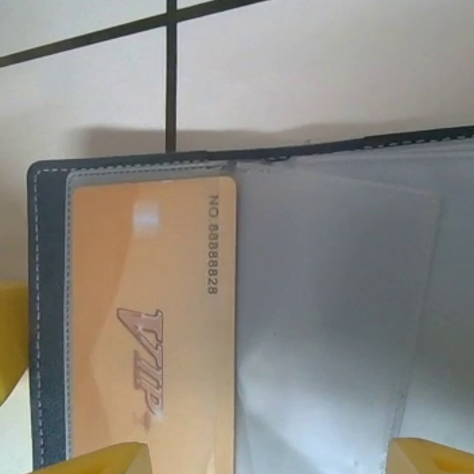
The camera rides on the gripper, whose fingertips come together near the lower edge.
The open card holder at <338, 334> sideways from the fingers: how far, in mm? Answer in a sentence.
The side offset from the fingertips to the open card holder at <338, 334> works out to 18 mm right.

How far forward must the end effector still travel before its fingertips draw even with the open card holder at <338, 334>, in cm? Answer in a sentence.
The along-axis distance from the fingertips to the open card holder at <338, 334> works out to 4.4 cm.

